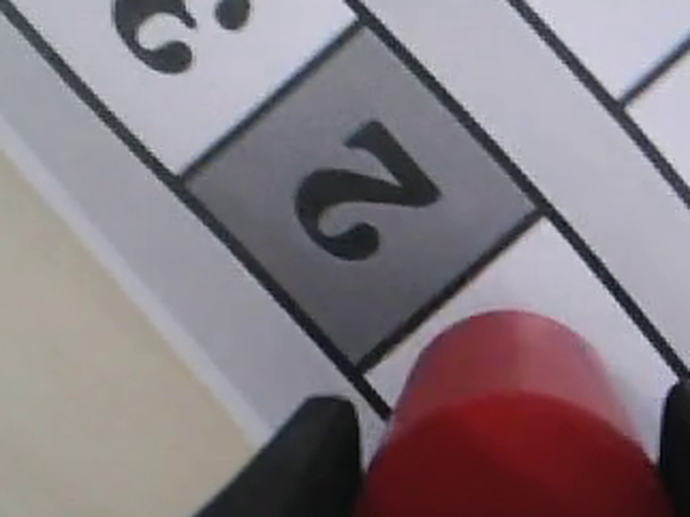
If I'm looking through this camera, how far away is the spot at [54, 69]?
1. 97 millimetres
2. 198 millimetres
2
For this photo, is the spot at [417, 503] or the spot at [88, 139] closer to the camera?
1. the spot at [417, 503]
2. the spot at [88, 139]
1
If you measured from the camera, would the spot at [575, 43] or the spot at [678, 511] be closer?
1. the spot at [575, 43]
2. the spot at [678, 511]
2
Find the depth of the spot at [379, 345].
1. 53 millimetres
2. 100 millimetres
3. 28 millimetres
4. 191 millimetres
4
